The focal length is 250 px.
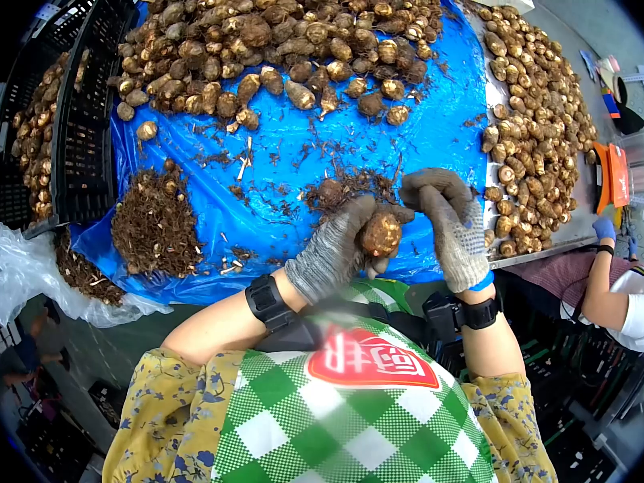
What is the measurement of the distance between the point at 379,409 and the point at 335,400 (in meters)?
0.04

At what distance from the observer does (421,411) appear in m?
0.15

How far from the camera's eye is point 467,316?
0.798 ft

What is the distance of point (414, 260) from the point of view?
43.9 cm

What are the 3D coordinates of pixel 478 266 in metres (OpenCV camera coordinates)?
(0.162, 0.026, 0.219)

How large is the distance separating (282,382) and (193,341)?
0.12 m

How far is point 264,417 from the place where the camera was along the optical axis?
0.471 feet

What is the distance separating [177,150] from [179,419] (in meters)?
0.45

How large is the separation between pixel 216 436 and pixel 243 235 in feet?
1.18

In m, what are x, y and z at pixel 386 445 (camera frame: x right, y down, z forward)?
(0.047, 0.154, 0.133)

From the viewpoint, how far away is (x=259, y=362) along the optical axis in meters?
0.19

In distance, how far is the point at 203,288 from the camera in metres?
0.43

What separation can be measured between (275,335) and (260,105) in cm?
39.5

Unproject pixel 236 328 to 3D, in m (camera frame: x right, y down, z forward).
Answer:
(-0.091, 0.091, 0.237)

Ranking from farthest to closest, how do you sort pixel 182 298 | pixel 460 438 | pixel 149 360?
1. pixel 182 298
2. pixel 149 360
3. pixel 460 438

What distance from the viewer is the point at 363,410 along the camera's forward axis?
0.16 metres

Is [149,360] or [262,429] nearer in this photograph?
[262,429]

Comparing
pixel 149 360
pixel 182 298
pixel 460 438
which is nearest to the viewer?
pixel 460 438

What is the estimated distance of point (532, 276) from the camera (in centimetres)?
61.4

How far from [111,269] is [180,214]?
0.665 ft

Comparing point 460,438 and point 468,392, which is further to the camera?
point 468,392

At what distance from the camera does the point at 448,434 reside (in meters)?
0.13
